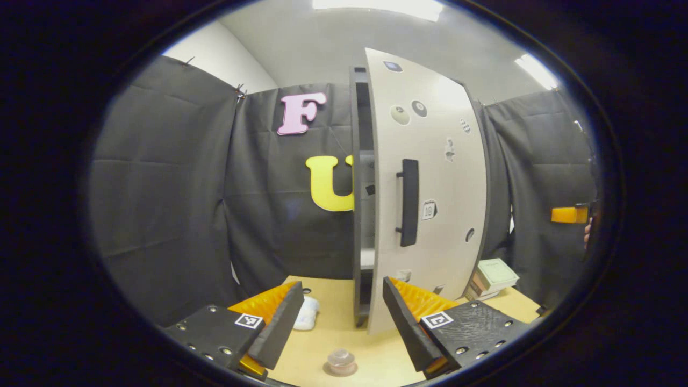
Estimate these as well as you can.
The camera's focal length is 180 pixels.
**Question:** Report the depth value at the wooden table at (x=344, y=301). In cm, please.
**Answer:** Depth: 66.0 cm.

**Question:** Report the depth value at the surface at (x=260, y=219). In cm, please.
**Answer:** Depth: 86.1 cm.

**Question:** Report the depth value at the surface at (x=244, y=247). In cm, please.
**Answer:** Depth: 85.0 cm.

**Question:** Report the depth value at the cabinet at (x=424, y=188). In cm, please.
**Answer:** Depth: 29.8 cm.

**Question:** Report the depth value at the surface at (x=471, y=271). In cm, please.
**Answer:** Depth: 36.8 cm.

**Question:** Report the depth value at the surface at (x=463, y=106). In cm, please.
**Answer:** Depth: 32.0 cm.

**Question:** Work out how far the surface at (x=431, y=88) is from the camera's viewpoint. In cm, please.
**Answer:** Approximately 29.5 cm.

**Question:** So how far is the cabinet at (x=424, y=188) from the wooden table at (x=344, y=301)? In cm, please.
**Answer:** Straight line: 69.2 cm.

